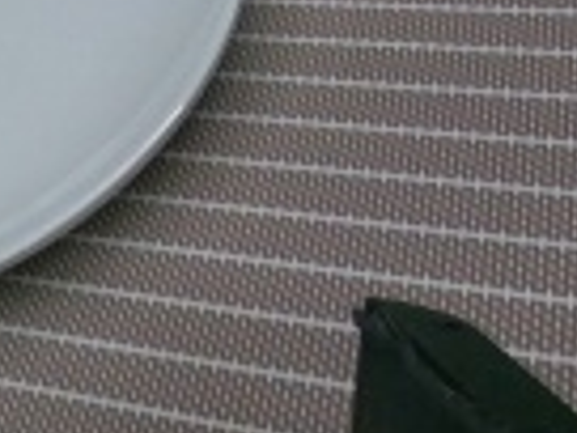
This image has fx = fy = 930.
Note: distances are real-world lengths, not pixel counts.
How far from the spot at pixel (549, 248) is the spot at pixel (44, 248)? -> 107 mm.
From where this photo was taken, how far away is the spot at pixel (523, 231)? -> 203 mm.
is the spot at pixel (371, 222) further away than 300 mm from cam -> No.
